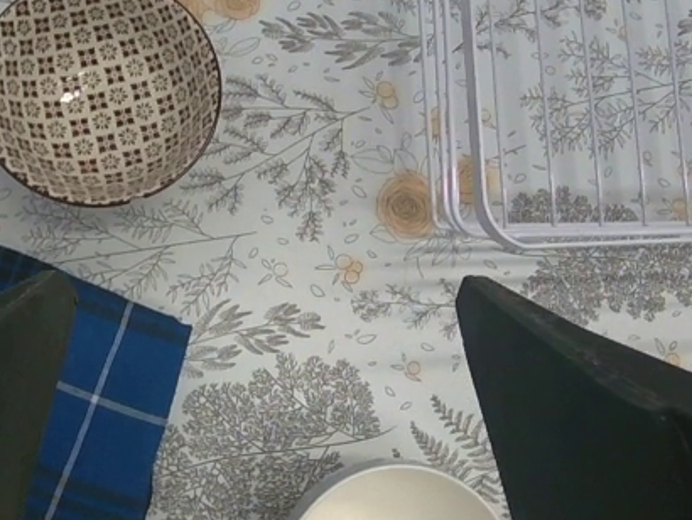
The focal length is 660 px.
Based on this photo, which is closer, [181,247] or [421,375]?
[181,247]

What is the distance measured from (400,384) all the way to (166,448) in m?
0.134

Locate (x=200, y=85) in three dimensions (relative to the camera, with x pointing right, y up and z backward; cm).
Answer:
(-7.5, 8.9, -32.8)

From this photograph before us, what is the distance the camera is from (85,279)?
13.71 inches

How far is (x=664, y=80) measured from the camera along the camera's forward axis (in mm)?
445

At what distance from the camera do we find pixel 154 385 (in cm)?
32.6

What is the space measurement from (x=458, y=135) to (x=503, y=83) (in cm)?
4.7

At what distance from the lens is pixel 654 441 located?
0.081 metres

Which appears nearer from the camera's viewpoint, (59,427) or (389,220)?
(59,427)

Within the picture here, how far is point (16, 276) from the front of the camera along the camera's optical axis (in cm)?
32.4

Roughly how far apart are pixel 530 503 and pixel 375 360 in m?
0.268

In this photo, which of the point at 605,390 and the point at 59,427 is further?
the point at 59,427

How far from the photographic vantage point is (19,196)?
0.343m

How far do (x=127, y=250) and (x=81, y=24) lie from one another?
4.84 inches

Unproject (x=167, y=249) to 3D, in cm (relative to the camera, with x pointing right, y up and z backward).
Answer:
(-9.9, 0.6, -36.0)

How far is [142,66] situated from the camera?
0.348m

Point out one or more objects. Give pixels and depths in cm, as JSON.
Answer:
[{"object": "blue cloth", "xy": [113, 409], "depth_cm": 31.7}, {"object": "dark grey bowl", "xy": [97, 88], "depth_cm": 34.6}]

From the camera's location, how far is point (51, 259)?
345 mm
